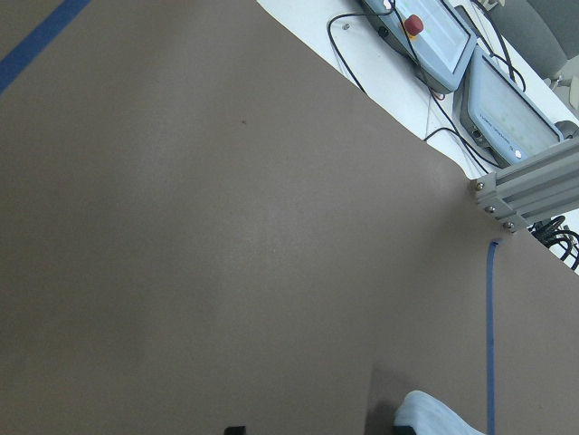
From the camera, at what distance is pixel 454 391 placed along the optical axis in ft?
1.047

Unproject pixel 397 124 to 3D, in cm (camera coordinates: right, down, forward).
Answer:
(10.3, -9.1, 40.1)

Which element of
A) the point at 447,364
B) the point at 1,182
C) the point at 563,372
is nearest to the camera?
the point at 1,182

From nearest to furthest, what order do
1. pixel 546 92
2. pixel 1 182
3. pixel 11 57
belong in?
pixel 1 182, pixel 11 57, pixel 546 92

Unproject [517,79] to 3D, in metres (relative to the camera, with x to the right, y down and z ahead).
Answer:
(0.511, -0.315, 0.940)

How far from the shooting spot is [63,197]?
204 mm

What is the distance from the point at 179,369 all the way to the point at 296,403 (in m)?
0.072

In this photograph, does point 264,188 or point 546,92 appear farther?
point 546,92

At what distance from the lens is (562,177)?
1.221 feet

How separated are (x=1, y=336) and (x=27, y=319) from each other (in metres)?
0.011

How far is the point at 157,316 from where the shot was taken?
0.689ft

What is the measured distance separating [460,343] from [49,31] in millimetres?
357

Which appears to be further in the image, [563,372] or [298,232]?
[563,372]

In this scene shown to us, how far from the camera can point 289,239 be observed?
0.277 m

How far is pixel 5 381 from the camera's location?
16.7 cm

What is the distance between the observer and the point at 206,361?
0.711 ft

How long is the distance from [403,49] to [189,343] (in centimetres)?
59.7

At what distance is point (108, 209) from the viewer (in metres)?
0.214

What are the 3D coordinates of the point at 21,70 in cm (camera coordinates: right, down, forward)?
(-13.7, -7.6, 21.3)

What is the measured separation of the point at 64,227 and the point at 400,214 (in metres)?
0.254

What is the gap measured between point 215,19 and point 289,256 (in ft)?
0.596

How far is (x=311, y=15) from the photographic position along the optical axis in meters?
0.569

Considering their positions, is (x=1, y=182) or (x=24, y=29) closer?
(x=1, y=182)
